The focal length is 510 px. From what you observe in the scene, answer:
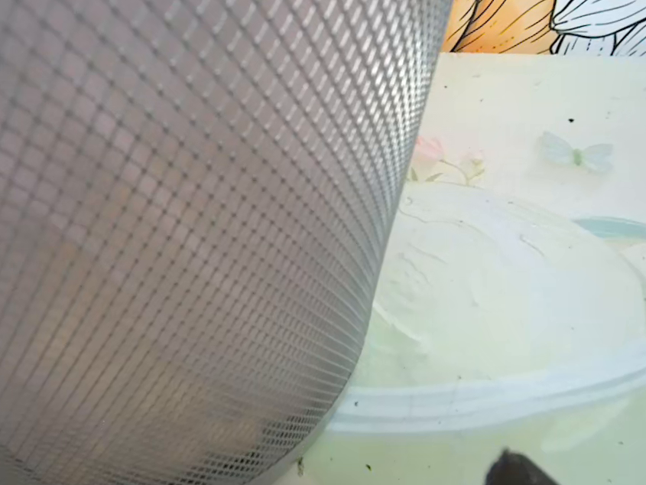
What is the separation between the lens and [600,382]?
237 mm

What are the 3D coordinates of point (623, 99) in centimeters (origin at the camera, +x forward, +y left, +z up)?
(39.6, -20.9, 9.8)

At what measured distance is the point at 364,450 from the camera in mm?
207

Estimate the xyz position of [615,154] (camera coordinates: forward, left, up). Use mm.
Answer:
(350, -178, 54)

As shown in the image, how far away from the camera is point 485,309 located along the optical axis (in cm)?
25.8

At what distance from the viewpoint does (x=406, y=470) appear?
0.20 metres

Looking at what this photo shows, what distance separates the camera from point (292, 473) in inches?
7.84

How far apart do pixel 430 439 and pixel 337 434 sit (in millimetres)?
35

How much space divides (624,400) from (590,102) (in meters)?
0.23

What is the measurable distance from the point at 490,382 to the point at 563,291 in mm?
68

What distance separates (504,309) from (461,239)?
0.145 feet

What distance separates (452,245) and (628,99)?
8.20 inches

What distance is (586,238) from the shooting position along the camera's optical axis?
0.30 meters

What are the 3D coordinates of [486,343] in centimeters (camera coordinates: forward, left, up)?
(24.5, -6.9, -4.0)

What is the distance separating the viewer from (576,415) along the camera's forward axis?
22.6 cm

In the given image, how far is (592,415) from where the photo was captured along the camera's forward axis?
0.23 meters

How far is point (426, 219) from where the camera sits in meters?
0.30
